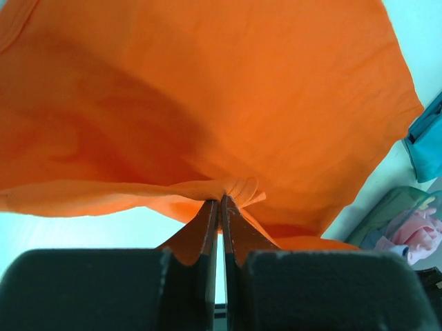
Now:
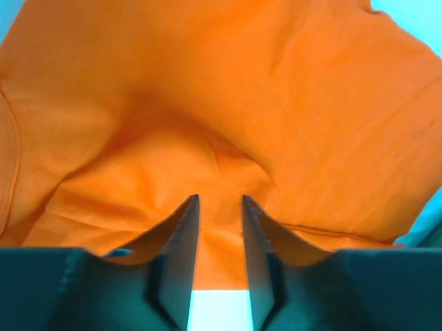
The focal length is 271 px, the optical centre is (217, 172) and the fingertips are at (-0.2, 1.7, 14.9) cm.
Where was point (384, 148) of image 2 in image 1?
[346, 99]
